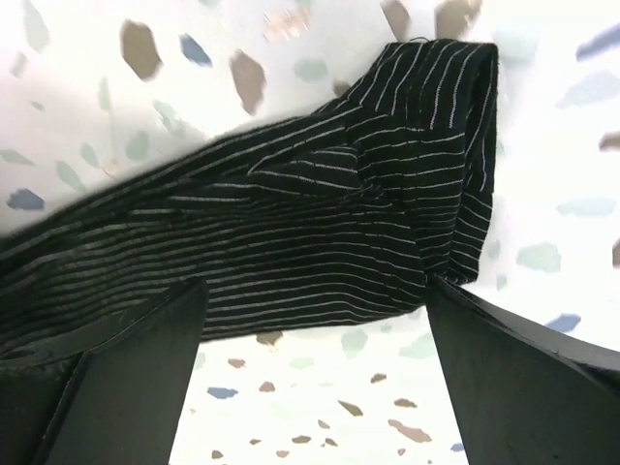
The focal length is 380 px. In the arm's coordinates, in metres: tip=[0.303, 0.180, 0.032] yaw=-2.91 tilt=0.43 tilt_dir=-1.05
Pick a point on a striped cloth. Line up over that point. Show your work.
Striped cloth: at (317, 218)
Spot straight below the gripper: (319, 261)
Error right in the image: about -0.001 m
Error up in the image: about 0.021 m
Image right, in the arm's axes = (cos(yaw), sin(yaw)) = (cos(-2.91), sin(-2.91)) = (-0.973, -0.230)
Image up, in the arm's axes = (-sin(yaw), cos(yaw)) = (0.230, -0.973)
Move = error right * image right + error up * image up = -0.001 * (-0.973, -0.230) + 0.021 * (0.230, -0.973) = (0.006, -0.020) m
New position = tip + move = (0.303, 0.180) + (0.006, -0.020) = (0.309, 0.160) m
Distance to move = sqrt(0.006^2 + (-0.020)^2) = 0.021 m
Lined up to begin with (within 0.02 m)? 0.021 >= 0.02, so no
